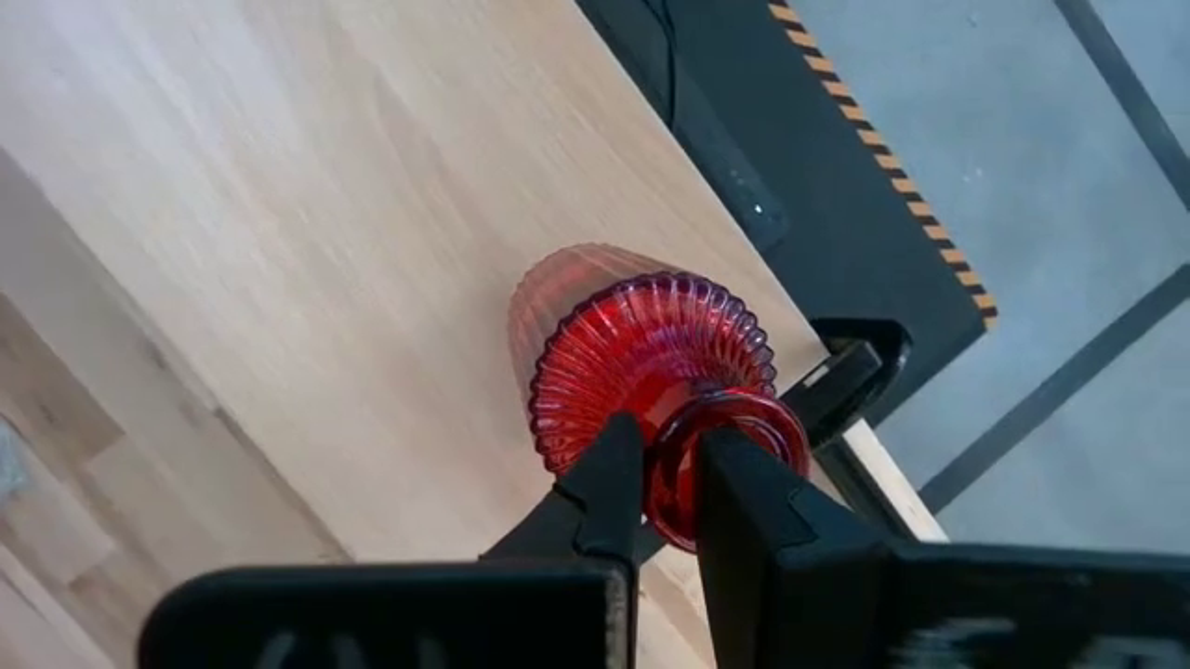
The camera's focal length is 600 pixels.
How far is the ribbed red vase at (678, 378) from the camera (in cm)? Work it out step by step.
Physical size ≈ 5.3 cm
Edges: (534, 436), (767, 344)
Apparent size = √((767 − 534)² + (436 − 344)²) = 251 px
Depth = focal length × physical size / apparent size = 600 × 5.3 / 251 = 12.7 cm
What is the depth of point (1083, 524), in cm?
140.7
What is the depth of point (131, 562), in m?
0.348
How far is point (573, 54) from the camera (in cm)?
23.1
